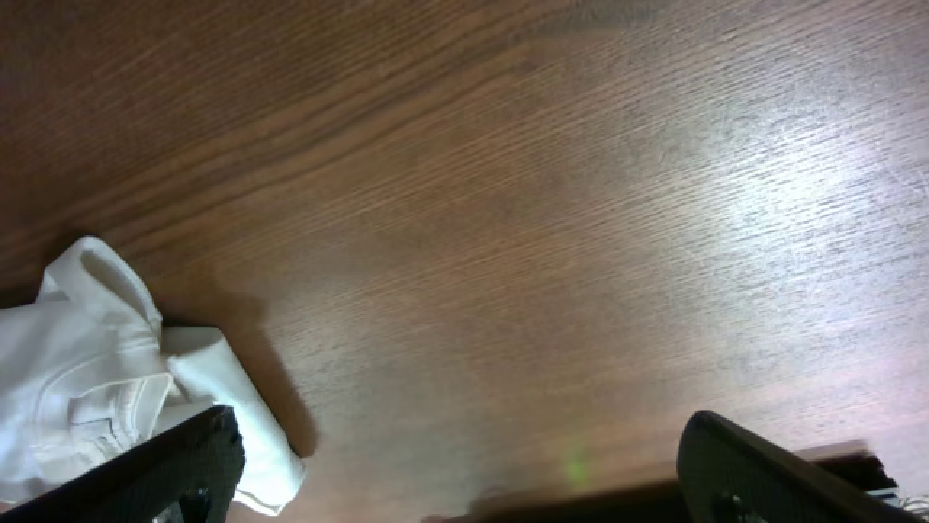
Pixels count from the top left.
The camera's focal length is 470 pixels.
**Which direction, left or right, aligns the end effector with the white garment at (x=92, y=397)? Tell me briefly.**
Looks like left.

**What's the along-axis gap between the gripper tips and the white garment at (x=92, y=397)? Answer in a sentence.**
That'd be 0.126 m.

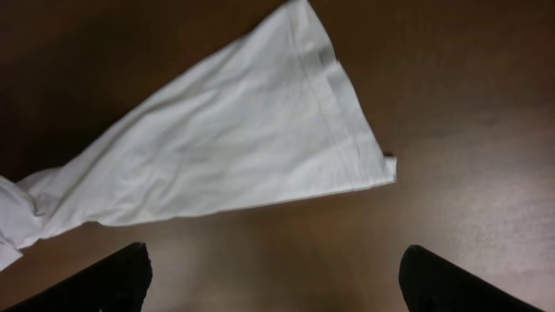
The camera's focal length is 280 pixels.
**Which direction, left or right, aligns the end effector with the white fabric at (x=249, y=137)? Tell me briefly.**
Looks like left.

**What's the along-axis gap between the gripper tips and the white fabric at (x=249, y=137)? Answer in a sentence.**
That'd be 0.264 m.

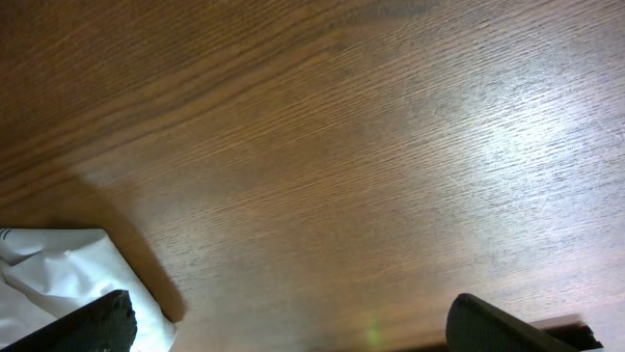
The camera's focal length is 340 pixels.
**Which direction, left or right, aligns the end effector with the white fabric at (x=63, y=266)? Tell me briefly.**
Looks like left.

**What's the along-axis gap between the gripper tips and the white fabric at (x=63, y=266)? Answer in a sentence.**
That'd be 0.136 m.

